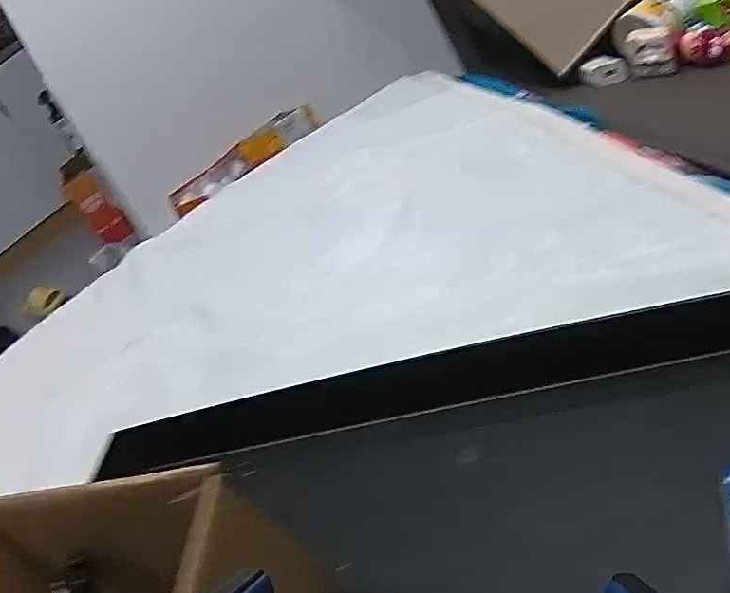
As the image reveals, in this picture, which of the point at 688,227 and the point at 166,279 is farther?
the point at 166,279

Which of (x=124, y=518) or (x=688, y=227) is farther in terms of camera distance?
(x=688, y=227)

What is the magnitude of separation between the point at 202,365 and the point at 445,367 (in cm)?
23.4

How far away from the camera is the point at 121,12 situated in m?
1.418

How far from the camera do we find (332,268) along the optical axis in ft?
1.709

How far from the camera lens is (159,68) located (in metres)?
1.503

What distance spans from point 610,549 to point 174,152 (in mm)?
1506

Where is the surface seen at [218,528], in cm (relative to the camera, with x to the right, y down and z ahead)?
(-4.9, 7.4, 21.8)

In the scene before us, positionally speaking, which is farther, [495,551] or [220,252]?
[220,252]

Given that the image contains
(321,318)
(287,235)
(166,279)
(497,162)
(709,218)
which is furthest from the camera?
(166,279)

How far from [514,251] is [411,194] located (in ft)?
0.460

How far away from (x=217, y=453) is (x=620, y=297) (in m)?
0.239

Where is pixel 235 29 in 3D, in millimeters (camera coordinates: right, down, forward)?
(-300, -615, 1526)

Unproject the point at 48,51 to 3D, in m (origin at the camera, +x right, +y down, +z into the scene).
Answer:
(-0.700, -0.560, 1.396)

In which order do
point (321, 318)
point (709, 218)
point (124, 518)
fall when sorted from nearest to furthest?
point (124, 518) → point (709, 218) → point (321, 318)

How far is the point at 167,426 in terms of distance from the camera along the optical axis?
0.391m

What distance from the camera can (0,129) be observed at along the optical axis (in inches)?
95.51

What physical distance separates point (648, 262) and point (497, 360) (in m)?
0.117

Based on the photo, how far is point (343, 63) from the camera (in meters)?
1.642

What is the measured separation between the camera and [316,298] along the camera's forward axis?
50.1cm

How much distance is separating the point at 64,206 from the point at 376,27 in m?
1.604

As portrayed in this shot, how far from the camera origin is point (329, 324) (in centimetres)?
46.8

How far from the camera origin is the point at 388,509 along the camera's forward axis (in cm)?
31.3
